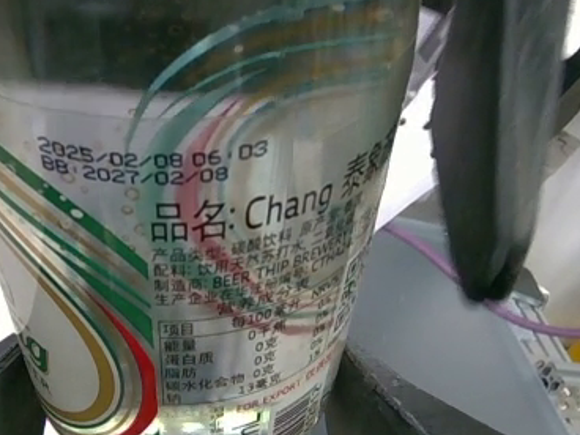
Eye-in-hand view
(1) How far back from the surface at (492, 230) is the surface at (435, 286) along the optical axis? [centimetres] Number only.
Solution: 76.7
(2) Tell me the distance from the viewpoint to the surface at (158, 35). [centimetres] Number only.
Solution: 6.3
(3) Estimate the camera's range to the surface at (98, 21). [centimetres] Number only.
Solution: 6.2
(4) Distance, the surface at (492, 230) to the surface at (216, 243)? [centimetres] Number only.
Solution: 3.4
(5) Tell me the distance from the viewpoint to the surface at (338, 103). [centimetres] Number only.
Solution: 7.4
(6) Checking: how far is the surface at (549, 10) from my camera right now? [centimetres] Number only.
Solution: 8.3
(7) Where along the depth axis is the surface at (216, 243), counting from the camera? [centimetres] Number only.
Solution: 7.8
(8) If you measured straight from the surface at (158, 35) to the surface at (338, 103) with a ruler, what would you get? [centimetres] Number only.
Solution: 2.3
